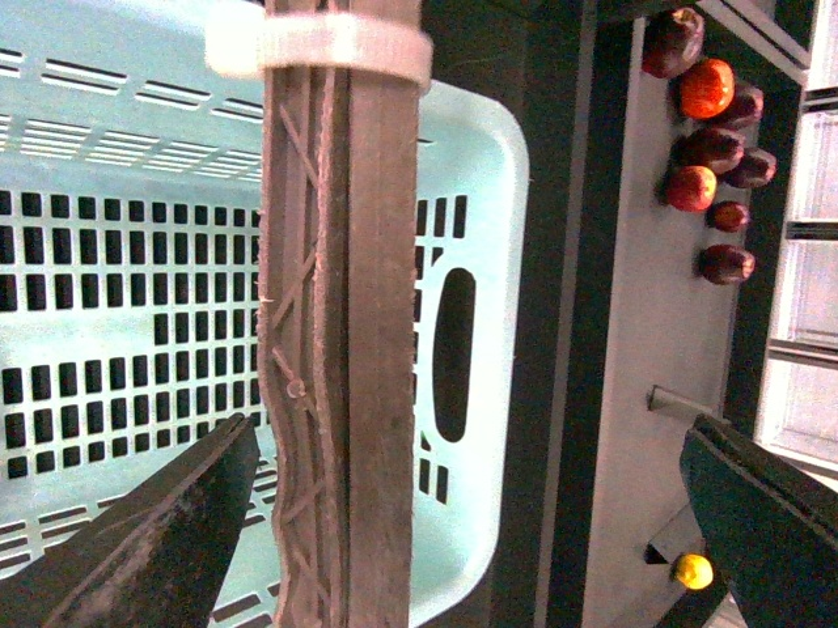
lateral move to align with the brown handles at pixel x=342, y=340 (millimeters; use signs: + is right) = -22
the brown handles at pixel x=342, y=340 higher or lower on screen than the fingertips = higher
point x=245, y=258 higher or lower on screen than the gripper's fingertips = higher
